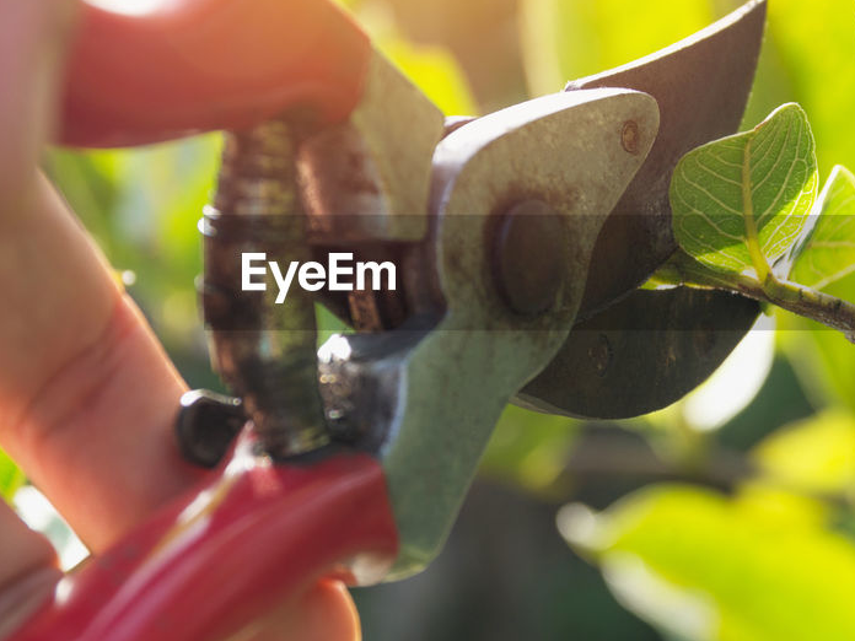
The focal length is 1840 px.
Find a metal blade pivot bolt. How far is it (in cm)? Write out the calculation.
Location: (530, 257)
Edge pixels: (528, 314), (533, 198)
Size in pixels = √((533 − 528)² + (314 − 198)²) = 116 px
Real size ≈ 1.3 cm
Distance from the camera = focal length × real size ÷ size in pixels = 1840 × 1.3 ÷ 116 = 20.6 cm
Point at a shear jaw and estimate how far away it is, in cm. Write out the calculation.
Location: (485, 297)
Edge pixels: (363, 576), (590, 90)
Size in pixels = √((590 − 363)² + (576 − 90)²) = 536 px
Real size ≈ 5.9 cm
Distance from the camera = focal length × real size ÷ size in pixels = 1840 × 5.9 ÷ 536 = 20.3 cm
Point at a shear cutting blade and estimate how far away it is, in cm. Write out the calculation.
Location: (640, 240)
Edge pixels: (612, 415), (747, 4)
Size in pixels = √((747 − 612)² + (415 − 4)²) = 433 px
Real size ≈ 5.2 cm
Distance from the camera = focal length × real size ÷ size in pixels = 1840 × 5.2 ÷ 433 = 22.1 cm
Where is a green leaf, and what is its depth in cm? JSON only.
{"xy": [761, 599], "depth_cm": 31.9}
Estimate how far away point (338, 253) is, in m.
0.20
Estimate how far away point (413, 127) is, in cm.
19.9
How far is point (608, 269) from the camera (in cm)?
21.7
